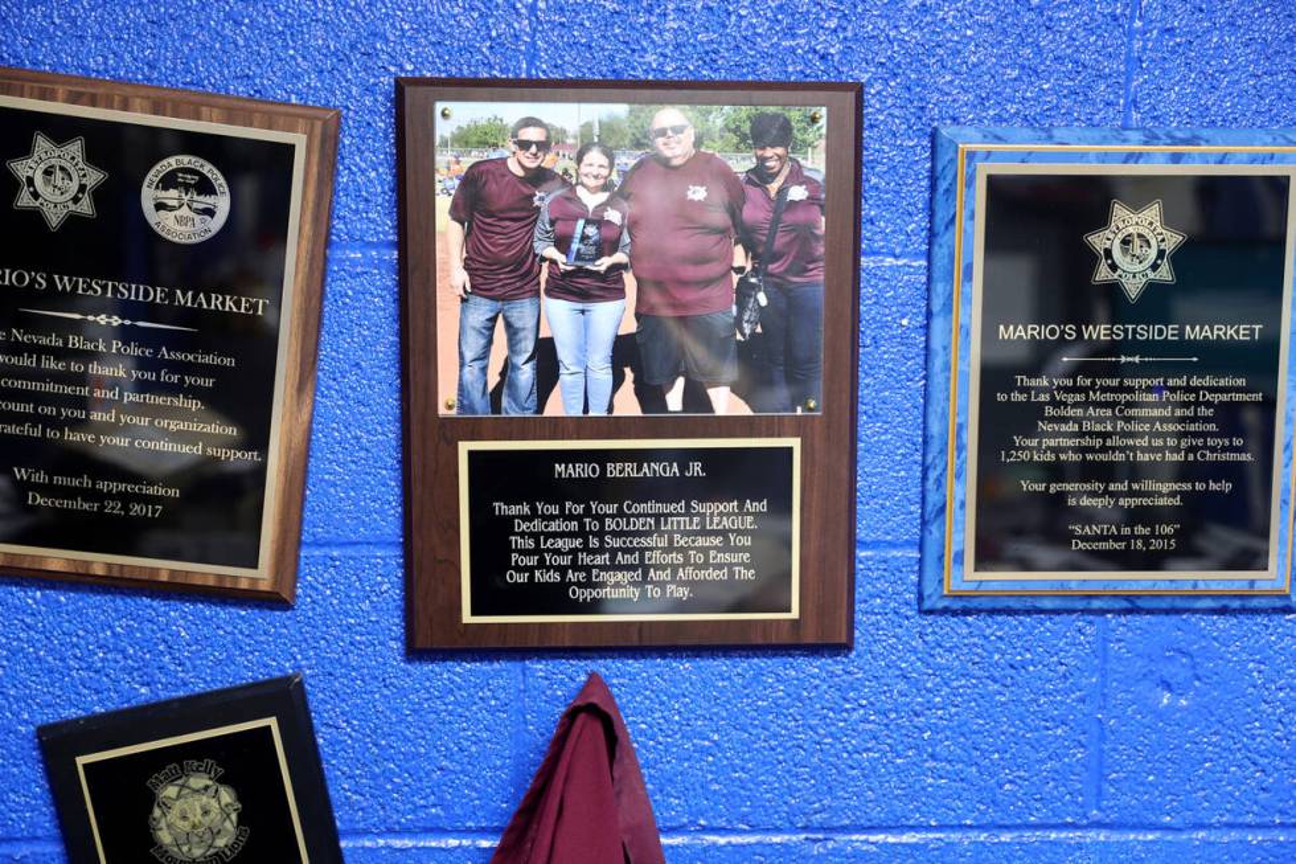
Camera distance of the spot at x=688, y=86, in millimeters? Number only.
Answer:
658
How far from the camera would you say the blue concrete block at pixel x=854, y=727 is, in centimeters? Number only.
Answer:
69.9
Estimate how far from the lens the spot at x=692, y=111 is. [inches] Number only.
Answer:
25.9
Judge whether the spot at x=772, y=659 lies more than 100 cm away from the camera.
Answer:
No.
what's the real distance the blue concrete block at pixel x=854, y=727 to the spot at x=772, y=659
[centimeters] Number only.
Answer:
7.5
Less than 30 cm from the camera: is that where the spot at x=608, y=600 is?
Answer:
No.
